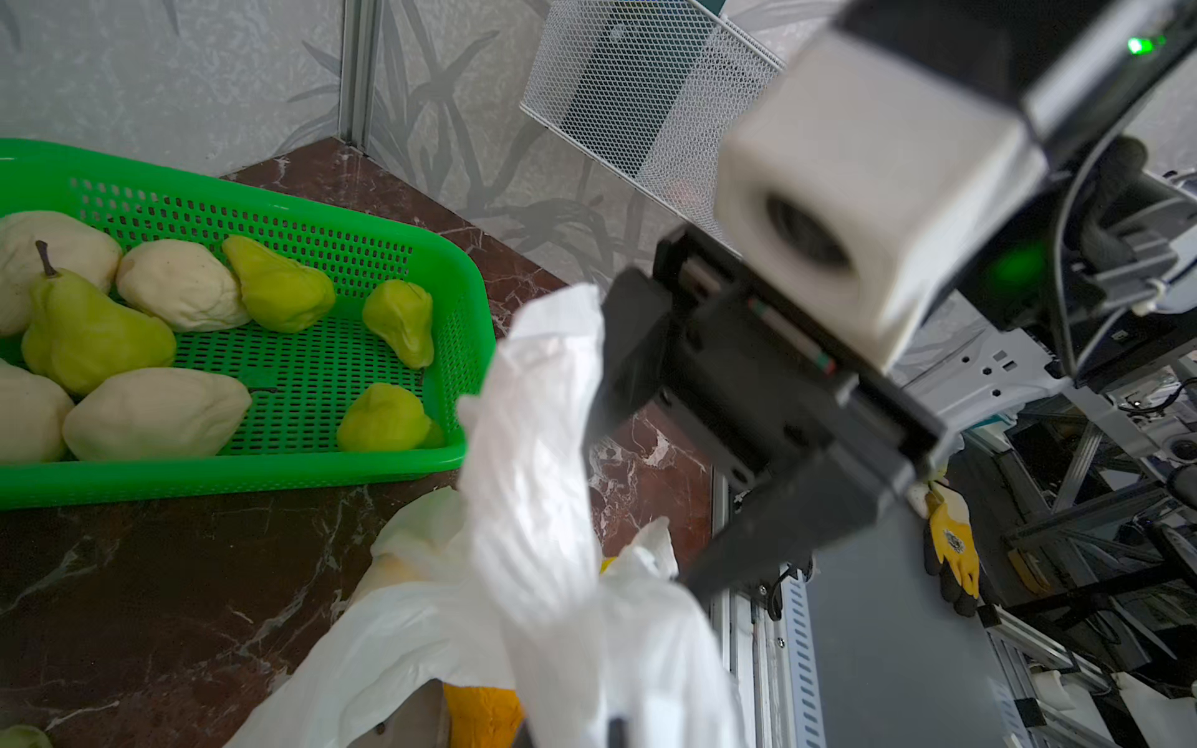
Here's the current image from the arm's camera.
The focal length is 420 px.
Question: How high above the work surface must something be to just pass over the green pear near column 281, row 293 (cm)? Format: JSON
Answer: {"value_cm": 7.3}

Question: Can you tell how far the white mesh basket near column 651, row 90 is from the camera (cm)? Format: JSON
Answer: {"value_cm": 50.2}

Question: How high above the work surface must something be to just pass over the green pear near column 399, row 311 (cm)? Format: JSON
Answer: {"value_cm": 7.1}

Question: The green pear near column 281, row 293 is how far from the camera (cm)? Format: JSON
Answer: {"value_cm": 37.0}

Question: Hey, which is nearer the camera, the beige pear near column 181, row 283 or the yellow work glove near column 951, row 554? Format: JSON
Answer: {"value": "beige pear"}

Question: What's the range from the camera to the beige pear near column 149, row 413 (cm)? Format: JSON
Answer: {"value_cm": 26.8}

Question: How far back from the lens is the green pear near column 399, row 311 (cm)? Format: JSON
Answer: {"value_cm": 42.1}

